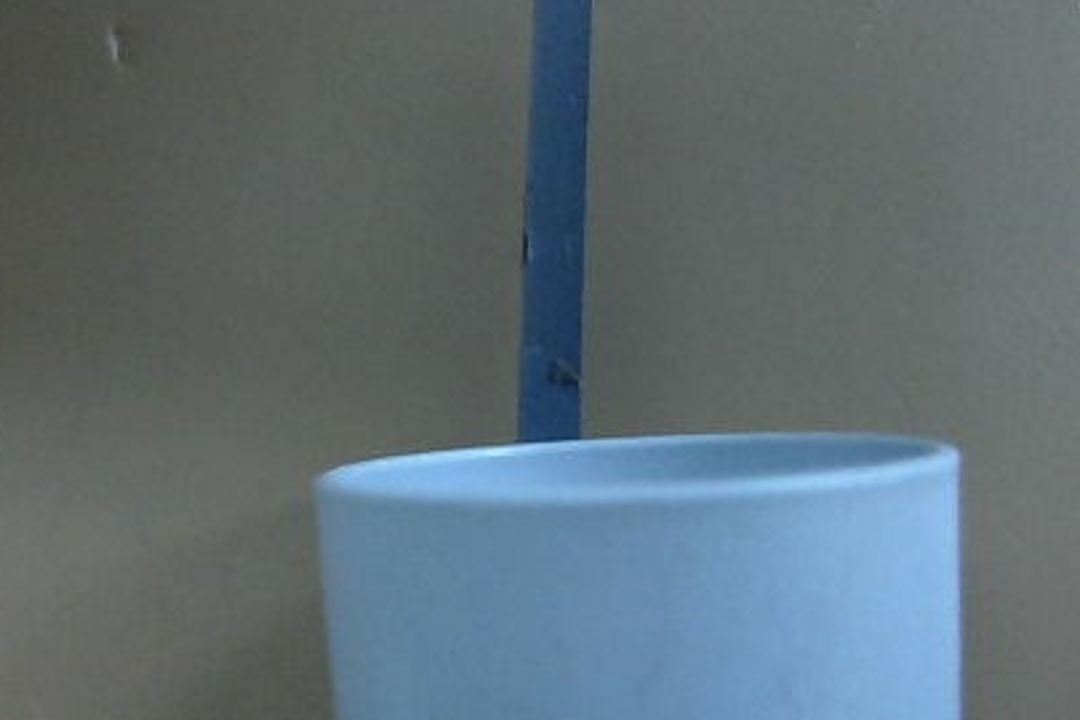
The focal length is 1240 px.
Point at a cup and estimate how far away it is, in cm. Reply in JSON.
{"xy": [652, 686], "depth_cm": 13.4}
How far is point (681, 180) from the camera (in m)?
0.21
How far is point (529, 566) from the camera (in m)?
0.14
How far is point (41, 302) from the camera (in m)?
0.20
